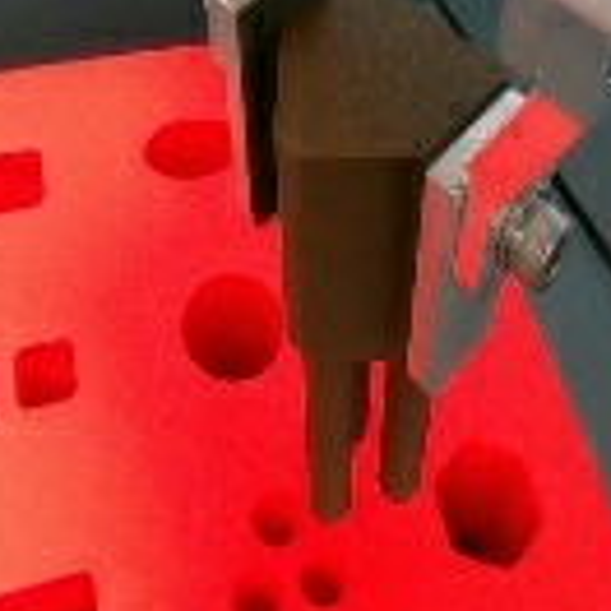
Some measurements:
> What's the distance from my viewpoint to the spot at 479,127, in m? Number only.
0.121
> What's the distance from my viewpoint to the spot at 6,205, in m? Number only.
0.292
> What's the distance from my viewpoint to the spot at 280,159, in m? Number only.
0.125
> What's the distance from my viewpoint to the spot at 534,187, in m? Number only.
0.112
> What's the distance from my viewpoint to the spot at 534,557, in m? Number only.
0.218
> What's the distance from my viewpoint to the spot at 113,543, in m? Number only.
0.208
